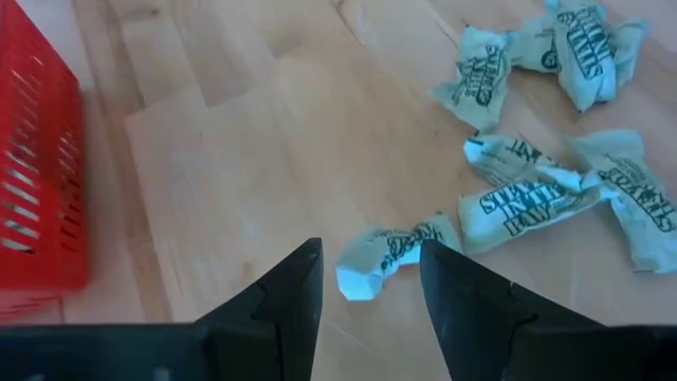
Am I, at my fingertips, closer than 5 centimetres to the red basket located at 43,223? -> No.
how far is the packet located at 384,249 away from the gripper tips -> 0.4 centimetres.
